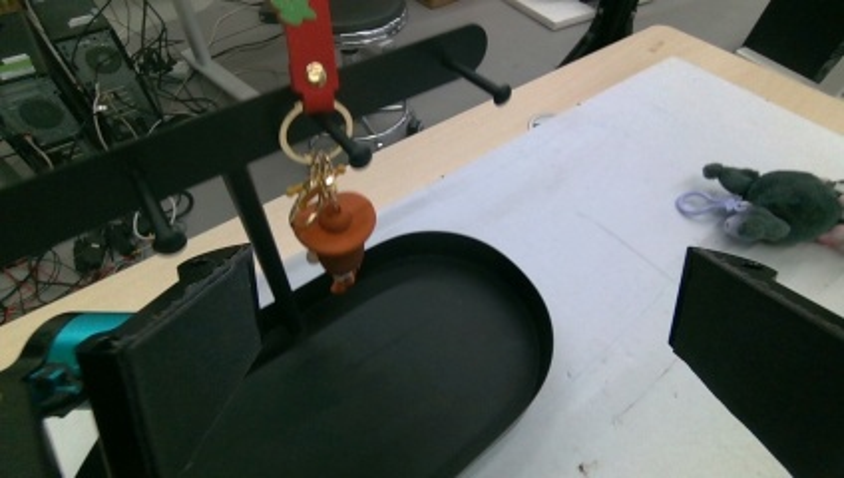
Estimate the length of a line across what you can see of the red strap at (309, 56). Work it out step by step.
Real span ≈ 1.6 cm
Opposite edges: (289, 60), (332, 53)
Span in the image = √((332 - 289)² + (60 - 53)²) = 44 px
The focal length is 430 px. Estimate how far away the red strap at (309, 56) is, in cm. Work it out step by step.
Depth = focal length · real span / span in the image = 430 · 1.6 / 44 = 15.6 cm
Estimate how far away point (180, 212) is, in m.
1.168
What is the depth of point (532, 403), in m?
0.280
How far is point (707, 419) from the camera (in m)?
0.277
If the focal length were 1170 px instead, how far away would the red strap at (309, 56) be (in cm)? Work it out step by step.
Depth = focal length · real span / span in the image = 1170 · 1.6 / 44 = 42.5 cm
